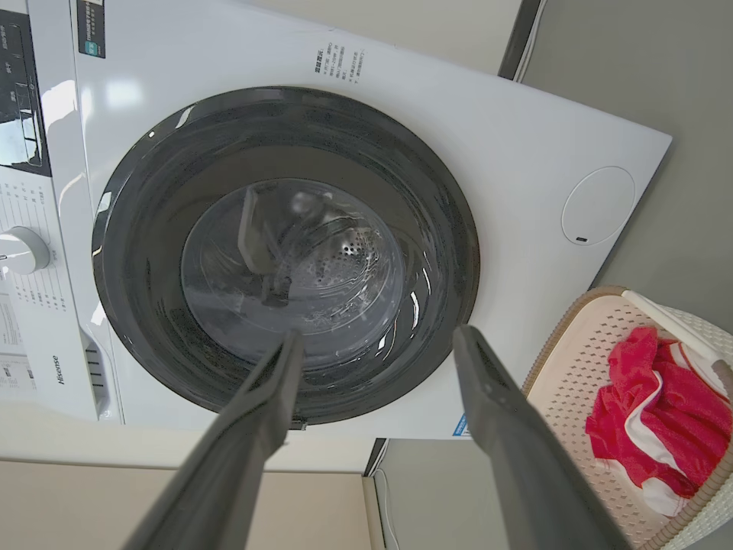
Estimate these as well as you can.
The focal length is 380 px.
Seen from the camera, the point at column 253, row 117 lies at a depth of four hundred fifty millimetres.
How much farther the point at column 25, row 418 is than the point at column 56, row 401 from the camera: six hundred sixty-eight millimetres.
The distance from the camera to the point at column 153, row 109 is four hundred sixty-two millimetres.
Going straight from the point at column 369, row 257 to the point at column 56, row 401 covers six hundred thirty-five millimetres.
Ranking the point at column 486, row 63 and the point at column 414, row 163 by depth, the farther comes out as the point at column 486, row 63.
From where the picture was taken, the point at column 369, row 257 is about five hundred seventy-seven millimetres away.
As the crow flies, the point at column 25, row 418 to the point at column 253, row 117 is one thousand six hundred five millimetres.
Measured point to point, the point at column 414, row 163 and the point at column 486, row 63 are six hundred ninety-six millimetres apart.
